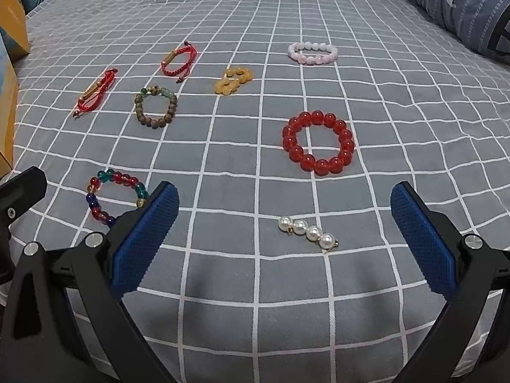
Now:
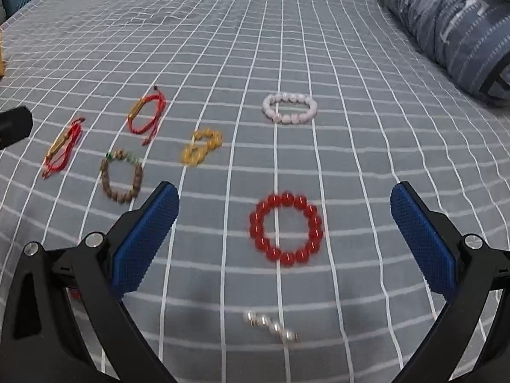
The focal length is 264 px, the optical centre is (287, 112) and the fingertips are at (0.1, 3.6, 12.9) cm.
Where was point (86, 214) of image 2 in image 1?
[118, 140]
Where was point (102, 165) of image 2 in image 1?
[137, 98]
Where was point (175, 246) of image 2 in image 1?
[209, 159]
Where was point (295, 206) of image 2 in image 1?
[325, 123]
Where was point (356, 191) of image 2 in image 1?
[381, 115]
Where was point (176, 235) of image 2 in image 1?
[210, 149]
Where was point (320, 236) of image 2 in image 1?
[352, 148]
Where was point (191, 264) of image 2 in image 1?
[226, 173]
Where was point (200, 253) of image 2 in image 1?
[234, 164]
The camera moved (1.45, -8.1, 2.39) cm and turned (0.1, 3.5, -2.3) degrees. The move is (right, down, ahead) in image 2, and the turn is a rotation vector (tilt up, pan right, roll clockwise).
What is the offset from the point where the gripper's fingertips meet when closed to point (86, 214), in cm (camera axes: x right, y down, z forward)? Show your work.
In image 1: (118, 140)
Lens distortion: too large to triangulate
Depth by eye ≈ 19.6 cm
Right of the camera ≈ -20.5 cm
Down from the camera ≈ 10.3 cm
From the fingertips = (right, down, depth) − fingertips = (-20.5, 10.3, 19.6) − (0.1, 3.6, 12.9) = (-20.6, 6.7, 6.7) cm
Between the fingers? no
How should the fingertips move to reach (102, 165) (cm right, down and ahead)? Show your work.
In image 1: (137, 98)
Lens distortion: too large to triangulate
Depth by eye ≈ 23.5 cm
Right of the camera ≈ -20.5 cm
Down from the camera ≈ 5.8 cm
From the fingertips = (right, down, depth) − fingertips = (-20.5, 5.8, 23.5) − (0.1, 3.6, 12.9) = (-20.6, 2.2, 10.6) cm
Between the fingers? no
